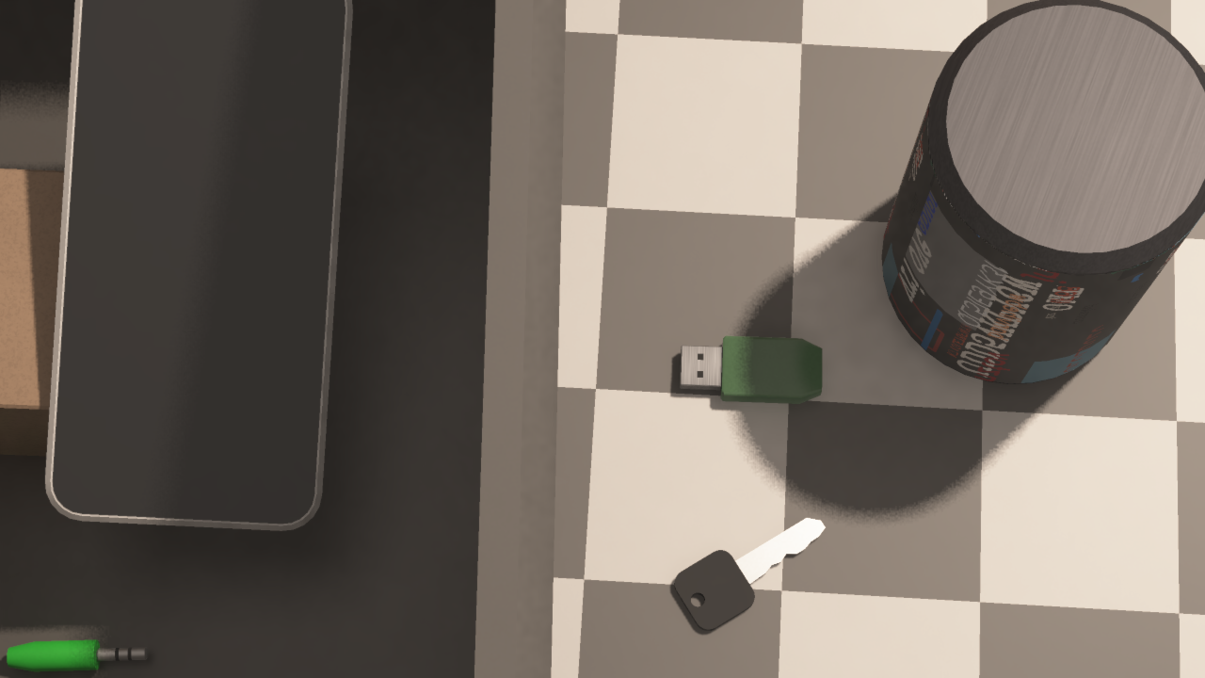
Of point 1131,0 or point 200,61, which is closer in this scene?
point 200,61

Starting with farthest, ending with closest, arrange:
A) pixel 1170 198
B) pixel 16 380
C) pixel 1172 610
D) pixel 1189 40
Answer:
pixel 1189 40 > pixel 1172 610 > pixel 16 380 > pixel 1170 198

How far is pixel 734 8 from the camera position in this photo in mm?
690

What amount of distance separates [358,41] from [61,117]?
3.60 inches

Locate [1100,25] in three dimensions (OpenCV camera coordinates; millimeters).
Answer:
(125, -79, 568)

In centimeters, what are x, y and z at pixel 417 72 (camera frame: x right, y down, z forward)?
(-5.6, -8.0, 68.2)

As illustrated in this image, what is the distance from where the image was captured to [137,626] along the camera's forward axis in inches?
24.97

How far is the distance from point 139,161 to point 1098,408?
27.9cm

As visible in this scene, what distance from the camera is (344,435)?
2.131 feet

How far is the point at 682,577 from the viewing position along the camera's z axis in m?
0.638

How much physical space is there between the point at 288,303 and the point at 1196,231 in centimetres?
26.9

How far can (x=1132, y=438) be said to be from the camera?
2.137 ft

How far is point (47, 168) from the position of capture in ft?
2.209

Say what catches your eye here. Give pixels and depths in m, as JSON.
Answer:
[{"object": "plug", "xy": [68, 655], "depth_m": 0.624}, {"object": "can", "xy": [1045, 188], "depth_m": 0.556}]

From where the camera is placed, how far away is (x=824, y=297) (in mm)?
664

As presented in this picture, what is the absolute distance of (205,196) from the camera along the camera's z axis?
59.1cm

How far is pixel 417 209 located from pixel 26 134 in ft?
0.393

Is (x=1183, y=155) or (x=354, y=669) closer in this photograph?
(x=1183, y=155)
